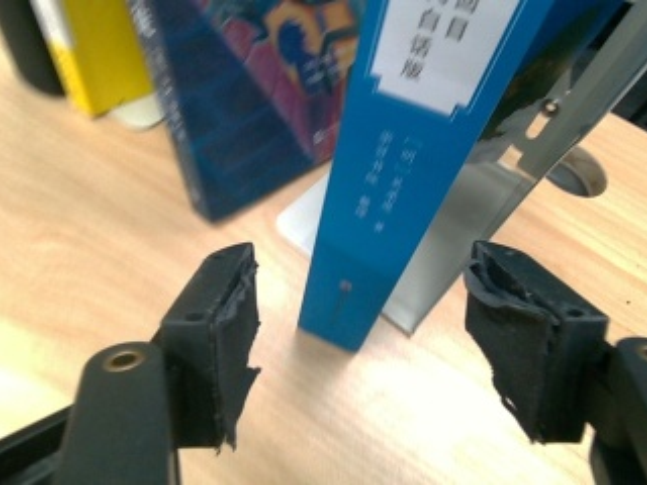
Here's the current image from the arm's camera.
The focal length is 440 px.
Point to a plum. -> There isn't a plum in this view.
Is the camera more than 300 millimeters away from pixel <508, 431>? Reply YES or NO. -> NO
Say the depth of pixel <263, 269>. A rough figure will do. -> 197 millimeters
